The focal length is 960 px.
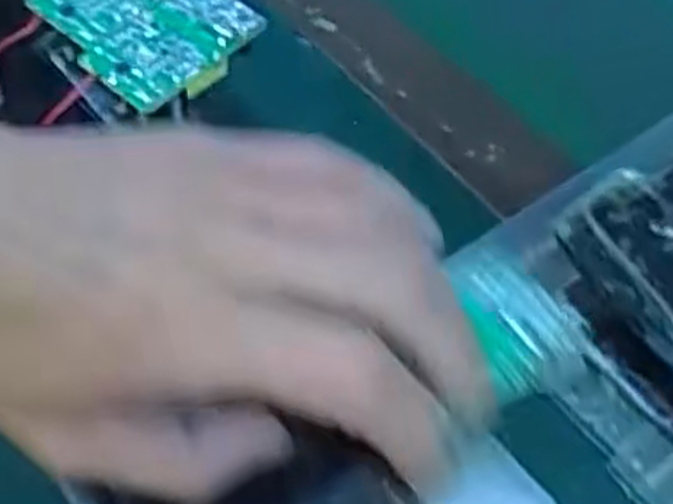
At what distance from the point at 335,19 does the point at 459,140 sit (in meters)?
0.097

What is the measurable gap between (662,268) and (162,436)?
0.649 feet

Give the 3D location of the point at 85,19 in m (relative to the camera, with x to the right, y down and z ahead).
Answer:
(-0.096, -0.089, 0.358)

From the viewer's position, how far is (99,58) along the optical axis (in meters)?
0.345

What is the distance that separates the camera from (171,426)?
264 mm

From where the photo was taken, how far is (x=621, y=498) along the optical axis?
348 millimetres

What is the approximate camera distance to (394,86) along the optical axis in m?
0.465

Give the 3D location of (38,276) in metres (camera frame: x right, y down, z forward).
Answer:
(-0.070, 0.005, 0.226)

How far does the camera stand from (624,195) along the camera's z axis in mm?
372

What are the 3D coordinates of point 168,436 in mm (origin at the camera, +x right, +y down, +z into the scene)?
(-46, 50, 264)

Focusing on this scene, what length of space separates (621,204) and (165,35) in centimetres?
18.6

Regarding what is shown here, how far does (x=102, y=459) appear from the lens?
0.845 ft

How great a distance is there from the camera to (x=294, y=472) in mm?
278

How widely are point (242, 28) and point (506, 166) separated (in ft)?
0.476

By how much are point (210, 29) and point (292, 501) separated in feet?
0.573

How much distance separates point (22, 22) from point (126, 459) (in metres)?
0.180

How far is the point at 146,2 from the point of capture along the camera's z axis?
0.363 m

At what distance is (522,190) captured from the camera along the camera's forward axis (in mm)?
431
